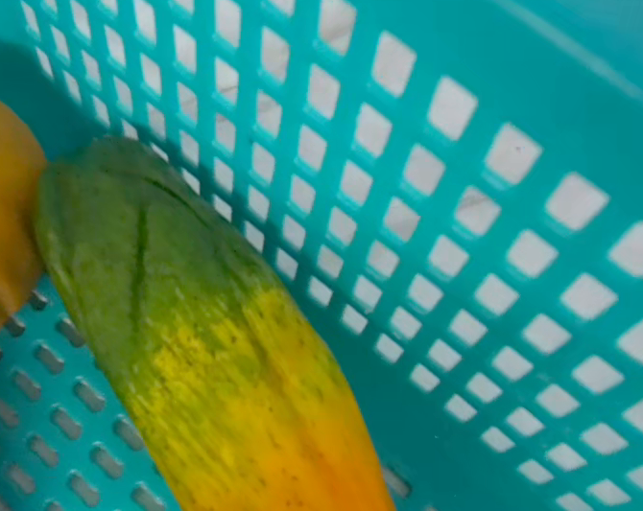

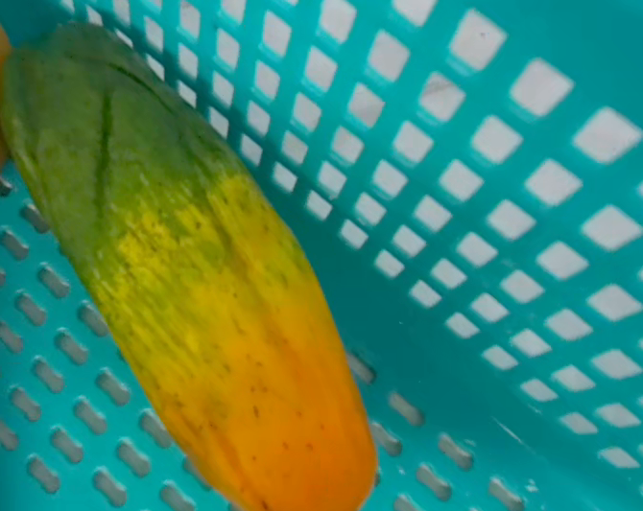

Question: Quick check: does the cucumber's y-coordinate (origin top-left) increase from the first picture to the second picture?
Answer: no

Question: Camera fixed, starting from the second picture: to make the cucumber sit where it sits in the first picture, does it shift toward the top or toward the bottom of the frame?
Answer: toward the bottom

